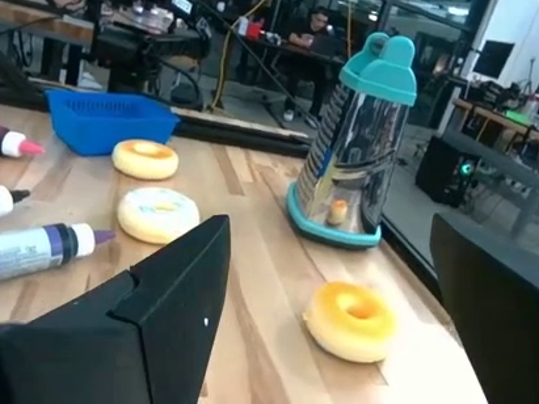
can you tell me if the yellow doughnut at (350, 318) is down or up from the frosted doughnut at (159, 214) in the picture?
A: down
B: up

A

Which lateral direction in the image, right or left, should the frosted doughnut at (159, 214) be shifted to align with the gripper?
A: left
B: right

B

The frosted doughnut at (159, 214) is fixed in place; which horizontal direction should the yellow doughnut at (350, 318) be shifted to reach it?
A: right
B: left

B

Would the fingertips go beyond being level with the yellow doughnut at (350, 318) if the gripper moved 10 centimeters the way it points?
A: Yes
B: No

B

Does a 60 centimeters forward stroke of the gripper carry the fingertips past the frosted doughnut at (159, 214)?
A: No
B: Yes

B

